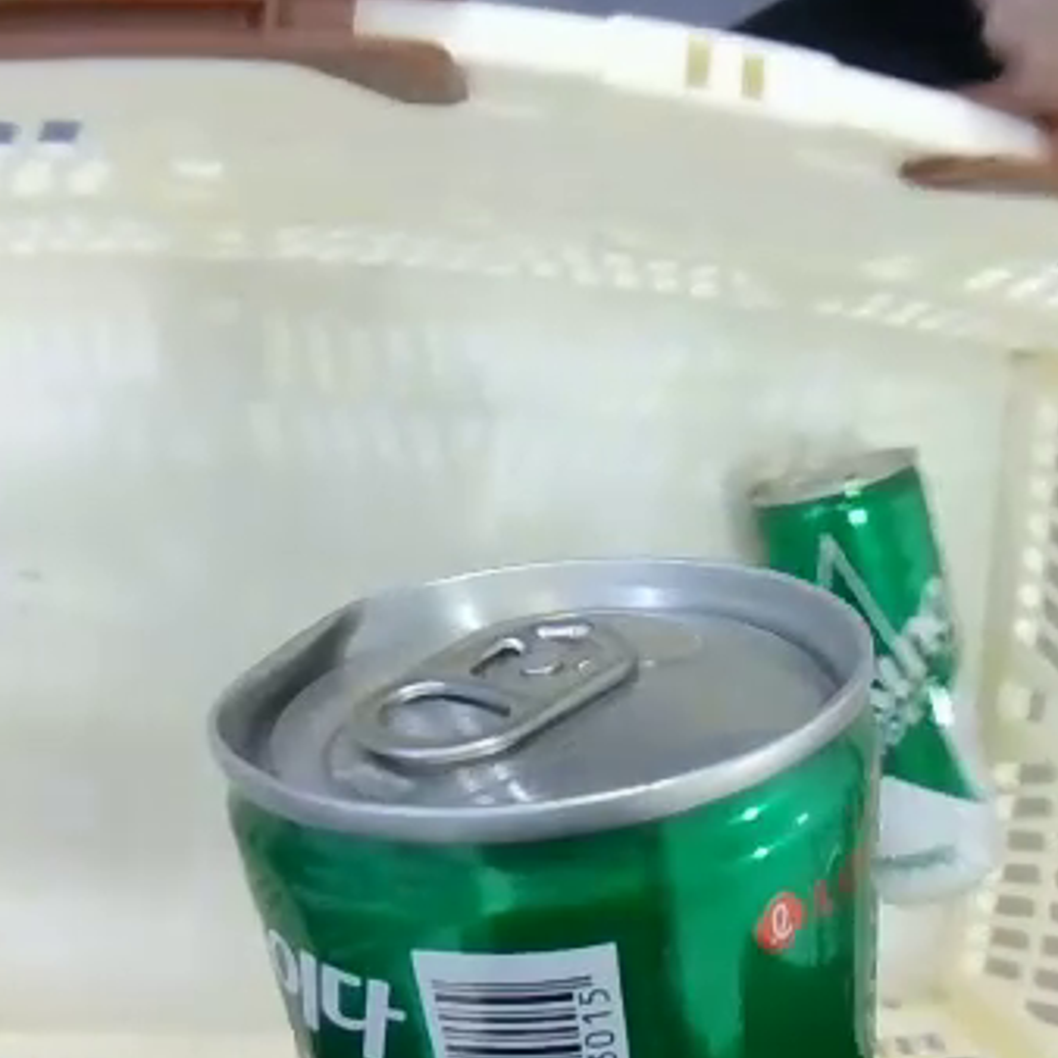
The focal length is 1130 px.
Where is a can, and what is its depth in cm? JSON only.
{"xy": [555, 802], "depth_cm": 8.4}
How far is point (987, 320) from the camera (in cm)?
29.0
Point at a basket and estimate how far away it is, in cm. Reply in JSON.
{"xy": [39, 327], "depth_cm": 29.0}
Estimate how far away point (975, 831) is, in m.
0.327
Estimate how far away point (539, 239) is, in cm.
25.4
